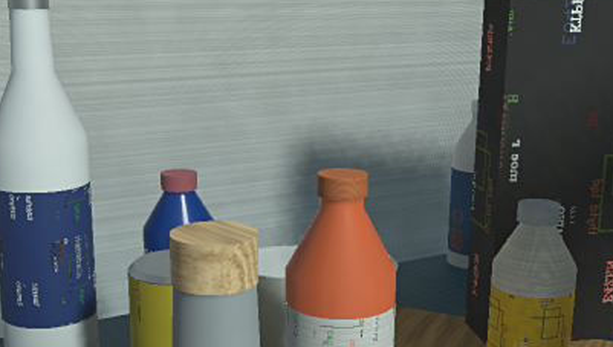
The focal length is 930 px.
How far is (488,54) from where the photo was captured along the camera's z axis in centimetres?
78.3

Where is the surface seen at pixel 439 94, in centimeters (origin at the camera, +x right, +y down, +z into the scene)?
(18.2, -10.8, 128.0)

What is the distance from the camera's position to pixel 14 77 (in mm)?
712

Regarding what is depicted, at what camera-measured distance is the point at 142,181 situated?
1.076 meters

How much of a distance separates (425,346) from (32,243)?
33.8 cm

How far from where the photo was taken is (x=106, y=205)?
1059 mm

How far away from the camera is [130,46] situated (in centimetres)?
103.9

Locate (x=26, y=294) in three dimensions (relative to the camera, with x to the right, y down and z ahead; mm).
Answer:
(-218, 94, 724)

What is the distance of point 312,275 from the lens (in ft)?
1.778

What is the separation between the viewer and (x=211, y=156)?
1117mm

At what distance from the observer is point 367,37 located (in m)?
1.201

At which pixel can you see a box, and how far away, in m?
(604, 149), 0.778 m
